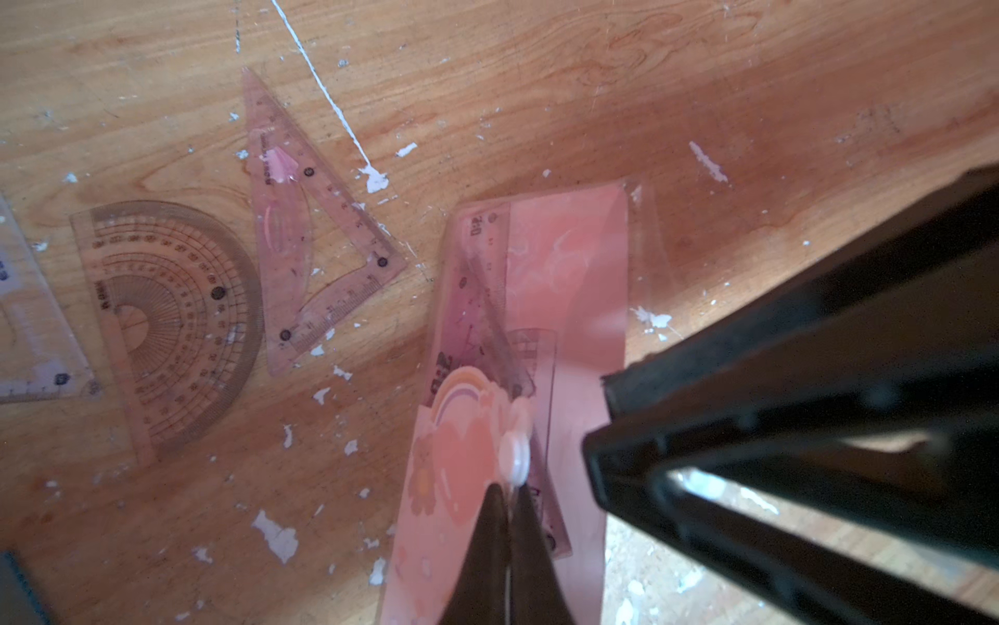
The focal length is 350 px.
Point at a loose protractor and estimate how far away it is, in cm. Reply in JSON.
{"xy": [161, 325], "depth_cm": 13.8}
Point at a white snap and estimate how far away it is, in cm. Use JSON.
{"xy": [516, 454], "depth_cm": 9.8}
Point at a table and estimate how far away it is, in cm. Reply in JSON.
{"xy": [702, 81], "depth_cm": 20.1}
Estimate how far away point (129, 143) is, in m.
0.150
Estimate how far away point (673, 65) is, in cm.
20.0
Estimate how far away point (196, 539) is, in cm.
12.6
